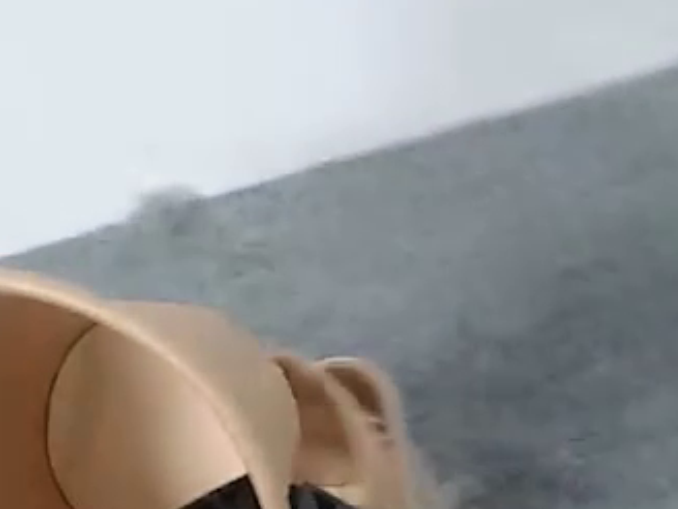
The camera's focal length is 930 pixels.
Distance of pixel column 300, row 243 from the lens?
46.1cm.
Distance of pixel column 530, row 443 from the lens?
37.0cm.
Distance of pixel column 309, row 305 from the lens?
44.0cm.
